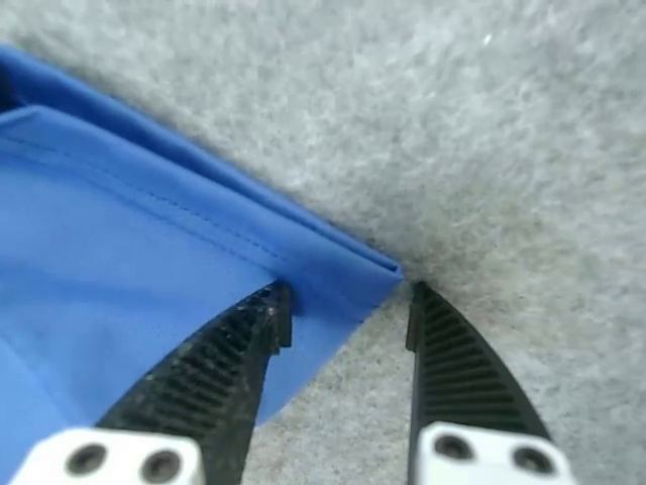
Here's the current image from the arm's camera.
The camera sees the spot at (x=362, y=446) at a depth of 6.0 inches.
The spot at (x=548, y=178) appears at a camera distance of 3.9 inches.
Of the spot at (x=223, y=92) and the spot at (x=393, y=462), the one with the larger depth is the spot at (x=393, y=462).
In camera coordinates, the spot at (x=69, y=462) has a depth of 2.8 inches.
